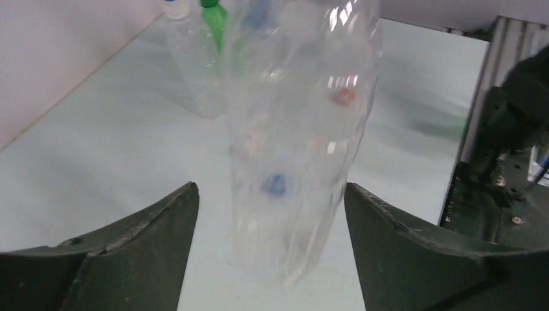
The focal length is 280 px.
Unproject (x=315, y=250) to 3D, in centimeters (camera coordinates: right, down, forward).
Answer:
(5.1, 12.3, 36.3)

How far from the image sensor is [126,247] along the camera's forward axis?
7.5 cm

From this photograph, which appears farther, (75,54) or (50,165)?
(75,54)

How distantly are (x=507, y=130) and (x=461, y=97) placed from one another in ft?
0.38

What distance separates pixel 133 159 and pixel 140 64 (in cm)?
25.0

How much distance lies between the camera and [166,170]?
450mm

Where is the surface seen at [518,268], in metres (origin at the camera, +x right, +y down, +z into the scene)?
(0.042, 0.020, 0.048)

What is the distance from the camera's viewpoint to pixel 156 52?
2.024 ft

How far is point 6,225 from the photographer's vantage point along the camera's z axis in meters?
0.42

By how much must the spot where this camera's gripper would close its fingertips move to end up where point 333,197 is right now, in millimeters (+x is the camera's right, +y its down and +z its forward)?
(84, 42, 252)

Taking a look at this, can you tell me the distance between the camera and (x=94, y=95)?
1.840 feet

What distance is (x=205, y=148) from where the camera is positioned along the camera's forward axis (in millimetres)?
464

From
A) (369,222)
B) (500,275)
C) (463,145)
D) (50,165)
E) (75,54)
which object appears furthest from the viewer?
(75,54)

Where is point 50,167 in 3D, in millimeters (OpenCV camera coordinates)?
(-390, 19, 475)

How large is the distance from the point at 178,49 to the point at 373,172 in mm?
326

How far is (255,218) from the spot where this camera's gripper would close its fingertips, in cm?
25.4

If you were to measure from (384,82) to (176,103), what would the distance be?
1.272 feet

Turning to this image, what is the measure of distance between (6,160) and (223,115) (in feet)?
1.30

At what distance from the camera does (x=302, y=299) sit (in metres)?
0.34

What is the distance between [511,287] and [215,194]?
392mm

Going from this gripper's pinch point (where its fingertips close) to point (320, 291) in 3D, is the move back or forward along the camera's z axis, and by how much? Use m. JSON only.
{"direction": "forward", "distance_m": 0.188}

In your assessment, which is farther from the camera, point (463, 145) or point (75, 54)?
point (75, 54)

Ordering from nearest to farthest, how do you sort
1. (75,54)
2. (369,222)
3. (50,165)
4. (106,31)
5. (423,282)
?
(423,282), (369,222), (50,165), (75,54), (106,31)

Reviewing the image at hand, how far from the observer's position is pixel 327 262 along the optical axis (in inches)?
13.92

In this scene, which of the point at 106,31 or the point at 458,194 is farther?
the point at 106,31

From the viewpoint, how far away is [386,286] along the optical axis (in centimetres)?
9.5

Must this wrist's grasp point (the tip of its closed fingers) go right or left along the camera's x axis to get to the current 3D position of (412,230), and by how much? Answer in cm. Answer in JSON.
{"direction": "right", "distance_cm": 4.6}
